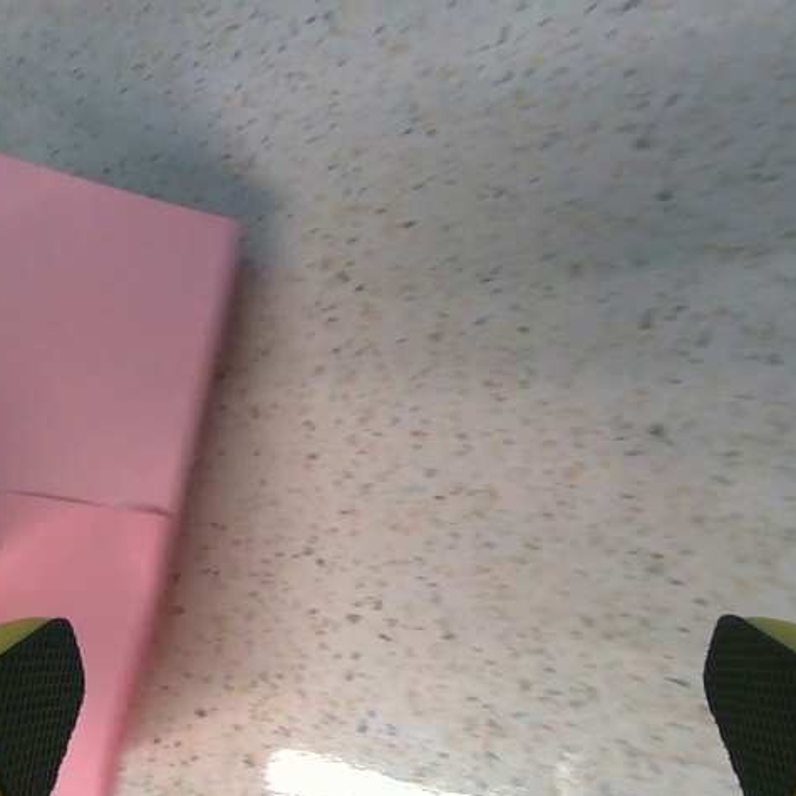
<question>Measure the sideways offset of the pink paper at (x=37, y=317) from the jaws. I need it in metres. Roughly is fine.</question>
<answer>left by 0.11 metres</answer>
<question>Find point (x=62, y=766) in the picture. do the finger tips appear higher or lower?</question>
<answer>higher</answer>
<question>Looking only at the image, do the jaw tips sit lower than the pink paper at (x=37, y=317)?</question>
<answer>yes</answer>
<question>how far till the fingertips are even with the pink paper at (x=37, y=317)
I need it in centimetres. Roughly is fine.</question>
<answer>12 centimetres</answer>
